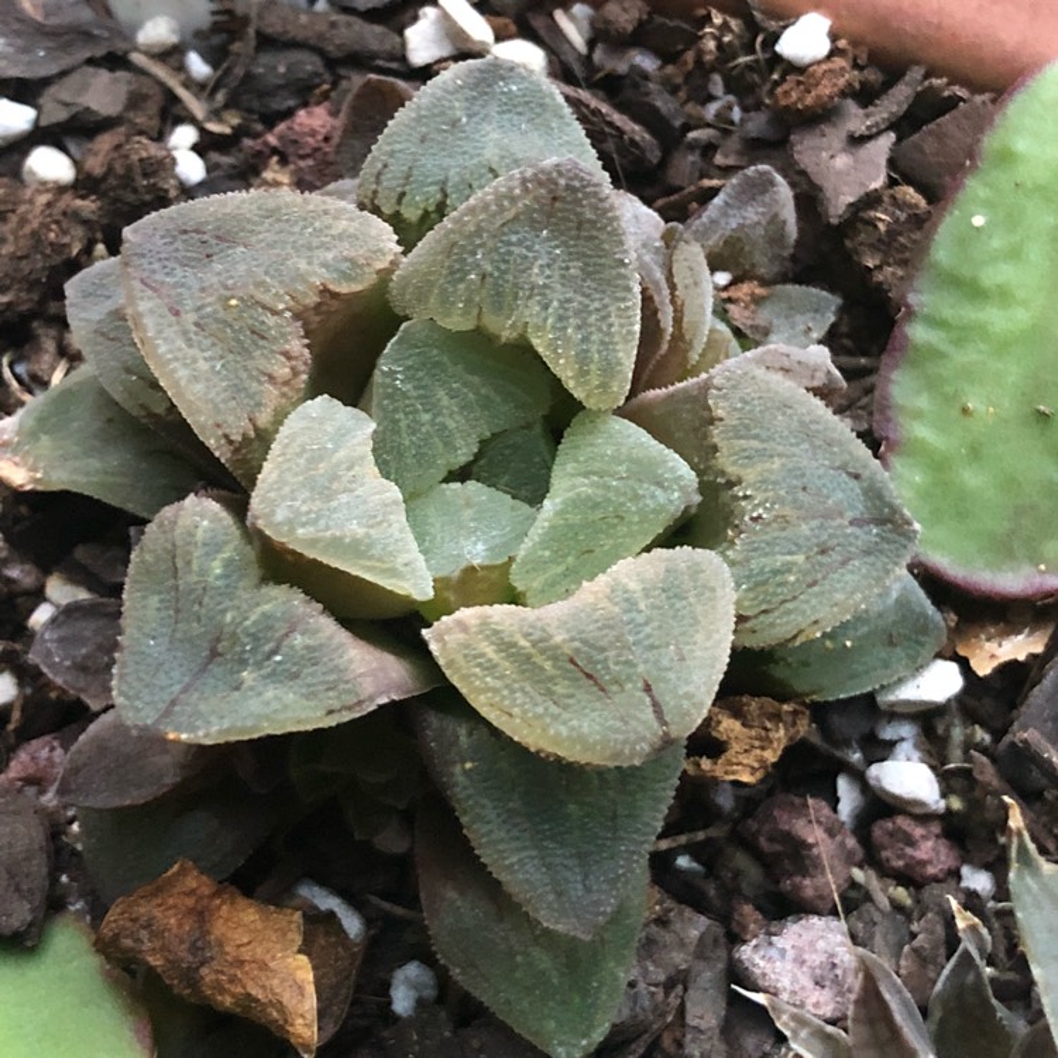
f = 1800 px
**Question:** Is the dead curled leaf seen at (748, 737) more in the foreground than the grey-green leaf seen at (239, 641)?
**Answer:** Nope

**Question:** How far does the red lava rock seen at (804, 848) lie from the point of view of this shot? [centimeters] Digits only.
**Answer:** 13.0

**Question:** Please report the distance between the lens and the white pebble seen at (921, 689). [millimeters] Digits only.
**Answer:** 135

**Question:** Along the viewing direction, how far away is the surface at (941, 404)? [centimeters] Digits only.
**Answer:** 14.2

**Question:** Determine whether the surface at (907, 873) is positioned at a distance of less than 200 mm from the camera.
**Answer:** Yep

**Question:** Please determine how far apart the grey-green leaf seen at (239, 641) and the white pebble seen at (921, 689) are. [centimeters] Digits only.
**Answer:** 5.5

